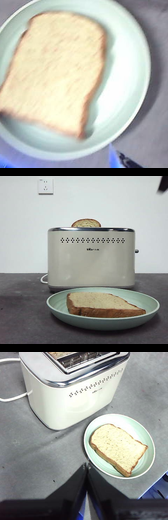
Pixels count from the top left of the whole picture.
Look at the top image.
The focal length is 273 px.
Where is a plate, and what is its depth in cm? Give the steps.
Pixel: (130, 76)
Edges: (2, 137), (128, 12)
Size in pixels = √((128 − 2)² + (137 − 12)²) = 177 px
True size ≈ 20.2 cm
Depth = focal length × true size / size in pixels = 273 × 20.2 / 177 = 31.2 cm
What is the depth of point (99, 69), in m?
0.304
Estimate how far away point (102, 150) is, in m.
0.307
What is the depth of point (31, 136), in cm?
32.8
